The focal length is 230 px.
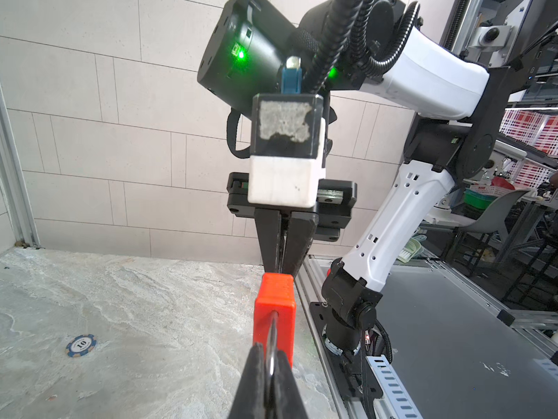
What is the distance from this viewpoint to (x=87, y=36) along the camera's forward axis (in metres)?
0.49

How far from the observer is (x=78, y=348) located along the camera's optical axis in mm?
347

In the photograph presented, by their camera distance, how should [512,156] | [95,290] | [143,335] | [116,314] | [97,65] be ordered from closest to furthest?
[143,335]
[116,314]
[95,290]
[97,65]
[512,156]

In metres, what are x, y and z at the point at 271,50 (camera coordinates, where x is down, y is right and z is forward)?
(-0.111, -0.007, 0.182)

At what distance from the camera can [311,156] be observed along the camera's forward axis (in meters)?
0.10

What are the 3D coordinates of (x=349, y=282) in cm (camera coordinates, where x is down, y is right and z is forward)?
(11.3, 11.5, 38.9)

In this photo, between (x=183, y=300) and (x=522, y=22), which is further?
(x=522, y=22)

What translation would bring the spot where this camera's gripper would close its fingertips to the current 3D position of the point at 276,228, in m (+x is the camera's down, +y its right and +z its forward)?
(-0.042, 0.005, 0.083)

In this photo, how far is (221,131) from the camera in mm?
601

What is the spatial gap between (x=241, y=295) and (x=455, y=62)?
1.672 ft

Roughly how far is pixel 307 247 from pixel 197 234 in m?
0.57

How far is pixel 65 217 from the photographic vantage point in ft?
1.96

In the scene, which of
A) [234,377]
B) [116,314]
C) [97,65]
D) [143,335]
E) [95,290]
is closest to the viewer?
[234,377]

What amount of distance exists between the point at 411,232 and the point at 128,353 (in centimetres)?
49.2

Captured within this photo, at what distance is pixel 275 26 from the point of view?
18.2 cm

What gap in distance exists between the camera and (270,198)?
0.355 ft

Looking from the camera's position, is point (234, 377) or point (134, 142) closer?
point (234, 377)

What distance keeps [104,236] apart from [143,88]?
1.290ft

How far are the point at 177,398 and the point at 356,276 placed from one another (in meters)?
0.32

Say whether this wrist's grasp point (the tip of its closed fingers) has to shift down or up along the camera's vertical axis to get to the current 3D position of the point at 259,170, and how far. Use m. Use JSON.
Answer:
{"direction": "up", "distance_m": 0.072}

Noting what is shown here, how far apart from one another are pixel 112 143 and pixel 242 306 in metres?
0.49

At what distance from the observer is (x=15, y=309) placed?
1.270 ft

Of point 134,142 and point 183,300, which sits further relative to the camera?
point 134,142

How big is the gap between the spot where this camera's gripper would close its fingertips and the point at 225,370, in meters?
0.35

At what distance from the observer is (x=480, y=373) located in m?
0.46

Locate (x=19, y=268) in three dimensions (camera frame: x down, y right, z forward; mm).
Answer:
(123, -587, 477)

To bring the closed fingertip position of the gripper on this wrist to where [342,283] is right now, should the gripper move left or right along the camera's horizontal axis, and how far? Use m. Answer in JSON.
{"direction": "right", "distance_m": 0.112}
